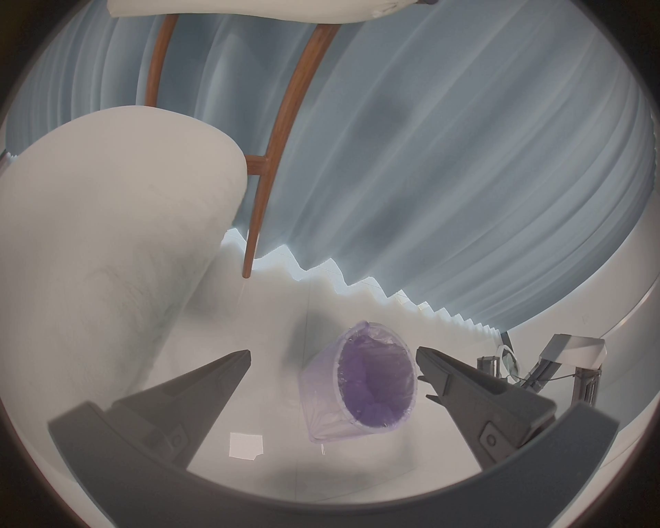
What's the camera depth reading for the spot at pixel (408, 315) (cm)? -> 81.1cm
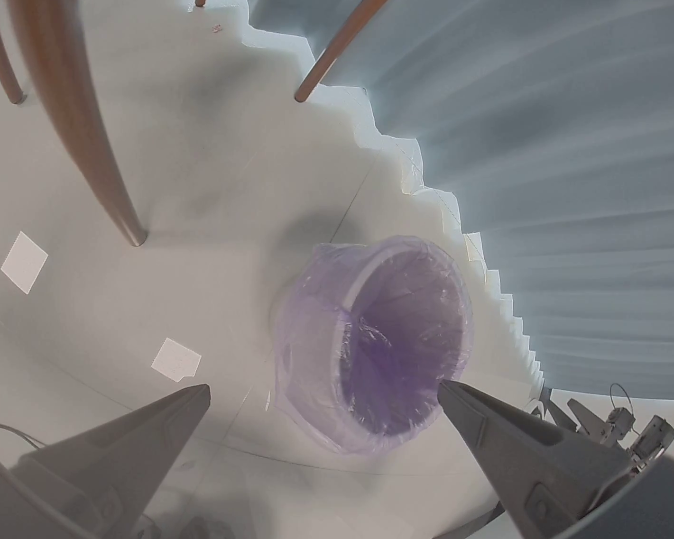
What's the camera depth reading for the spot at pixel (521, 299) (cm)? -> 86.1cm
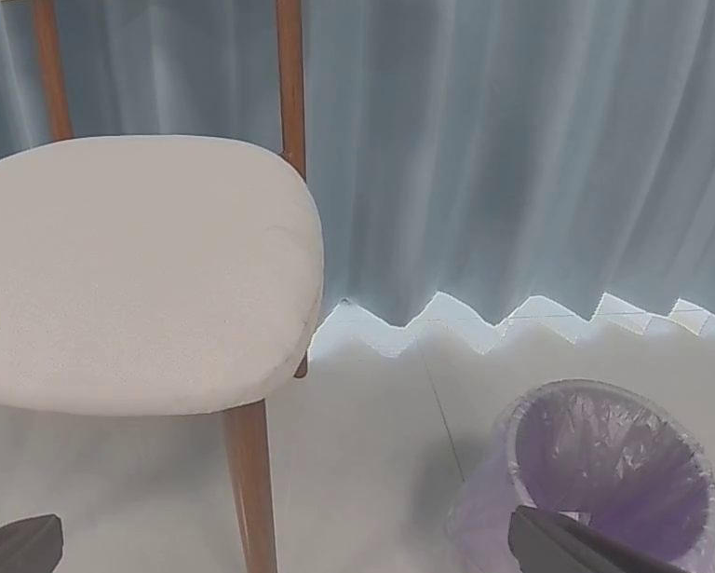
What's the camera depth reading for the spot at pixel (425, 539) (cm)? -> 59.5cm
